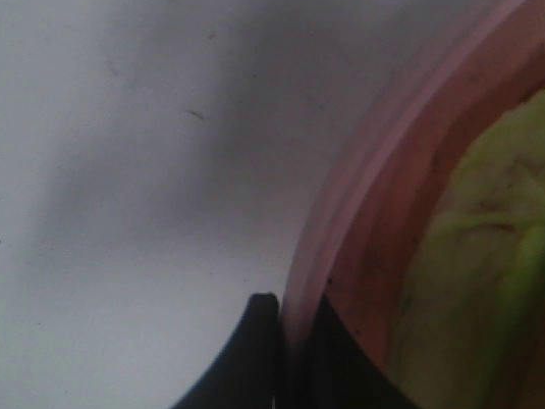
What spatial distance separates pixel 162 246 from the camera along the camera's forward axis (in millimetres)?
184

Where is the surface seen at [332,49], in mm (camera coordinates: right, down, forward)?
(21, -55, 180)

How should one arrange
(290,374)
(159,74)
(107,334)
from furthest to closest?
(107,334)
(159,74)
(290,374)

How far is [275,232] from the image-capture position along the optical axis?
0.197 m

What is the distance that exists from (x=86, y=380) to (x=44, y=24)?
0.410ft

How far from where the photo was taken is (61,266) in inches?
6.90

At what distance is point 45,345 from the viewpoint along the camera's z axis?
183 millimetres

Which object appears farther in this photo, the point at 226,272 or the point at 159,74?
the point at 226,272

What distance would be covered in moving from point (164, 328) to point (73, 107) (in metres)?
0.088

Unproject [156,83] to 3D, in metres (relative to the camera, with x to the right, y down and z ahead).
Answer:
(-0.037, -0.039, 0.165)

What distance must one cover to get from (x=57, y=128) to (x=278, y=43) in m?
0.076

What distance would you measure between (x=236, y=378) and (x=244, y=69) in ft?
0.384

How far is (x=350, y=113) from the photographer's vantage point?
0.191m

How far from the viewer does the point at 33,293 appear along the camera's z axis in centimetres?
17.5

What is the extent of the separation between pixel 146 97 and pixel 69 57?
0.081ft

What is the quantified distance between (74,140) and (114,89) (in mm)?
20

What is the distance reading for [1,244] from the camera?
0.547ft

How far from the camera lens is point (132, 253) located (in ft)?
0.595

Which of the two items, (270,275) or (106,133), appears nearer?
(106,133)

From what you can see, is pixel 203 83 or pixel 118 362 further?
pixel 118 362

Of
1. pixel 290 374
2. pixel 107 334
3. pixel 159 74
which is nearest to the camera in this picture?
pixel 290 374

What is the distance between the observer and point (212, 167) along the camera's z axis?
18.0 cm

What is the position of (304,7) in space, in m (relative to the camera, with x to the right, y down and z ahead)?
(0.011, -0.067, 0.172)
